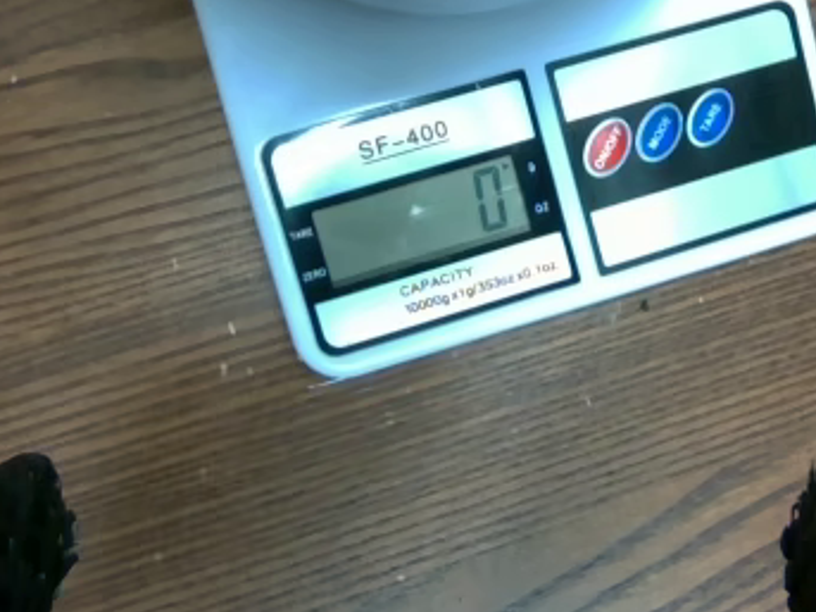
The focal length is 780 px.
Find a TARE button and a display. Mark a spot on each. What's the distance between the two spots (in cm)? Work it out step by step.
TARE button: pixel (660, 134), depth ≈ 20.0 cm
Display: pixel (453, 213), depth ≈ 19.5 cm
Offset in the image plane ≈ 5.7 cm
Depth offset = 20.0 − 19.5 = 0.5 cm
Straight-line distance = √(offset in the image plane² + depth offset²) = √(5.7² + 0.5²) = 5.7 cm
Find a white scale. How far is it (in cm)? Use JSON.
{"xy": [522, 158], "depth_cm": 19.6}
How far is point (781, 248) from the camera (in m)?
0.220
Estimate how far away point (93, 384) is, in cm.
20.1
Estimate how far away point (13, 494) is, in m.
0.085
